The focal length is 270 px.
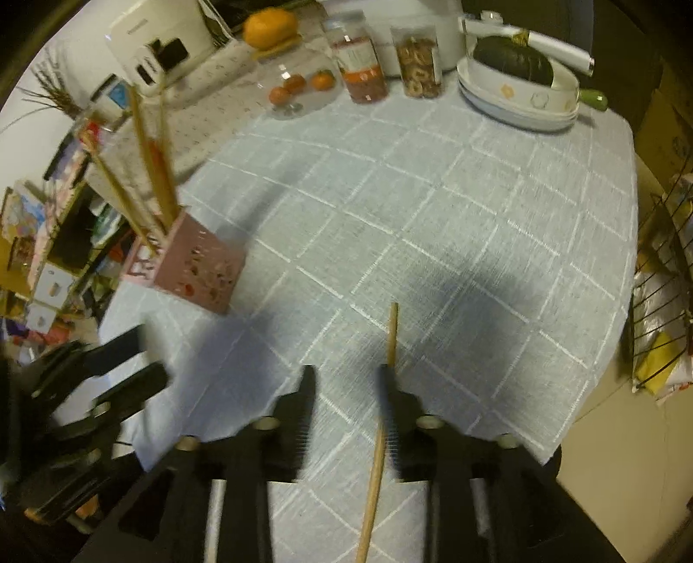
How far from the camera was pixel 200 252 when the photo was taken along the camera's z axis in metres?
0.214

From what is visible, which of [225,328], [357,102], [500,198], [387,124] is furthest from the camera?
[357,102]

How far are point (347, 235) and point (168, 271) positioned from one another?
0.164 meters

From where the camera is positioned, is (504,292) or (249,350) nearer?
(504,292)

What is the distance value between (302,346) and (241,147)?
0.351 meters

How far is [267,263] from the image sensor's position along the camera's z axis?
0.859 feet

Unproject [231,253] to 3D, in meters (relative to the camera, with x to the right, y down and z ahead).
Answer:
(-0.120, -0.053, 0.253)

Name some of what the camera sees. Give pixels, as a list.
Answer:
- wooden chopstick [381, 428]

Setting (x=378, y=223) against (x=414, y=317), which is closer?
(x=414, y=317)

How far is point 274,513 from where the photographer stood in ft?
0.598

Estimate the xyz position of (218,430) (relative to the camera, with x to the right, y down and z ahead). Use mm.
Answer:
(-130, 126, 224)

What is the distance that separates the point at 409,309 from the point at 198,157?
2.172 ft

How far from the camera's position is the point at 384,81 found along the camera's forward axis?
278mm

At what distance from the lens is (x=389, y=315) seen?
210mm

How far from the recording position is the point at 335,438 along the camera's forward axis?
19.2cm

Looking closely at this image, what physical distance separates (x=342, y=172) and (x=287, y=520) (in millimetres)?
356

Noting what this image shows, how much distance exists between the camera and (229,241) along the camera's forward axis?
0.952 ft

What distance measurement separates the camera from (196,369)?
0.829 ft
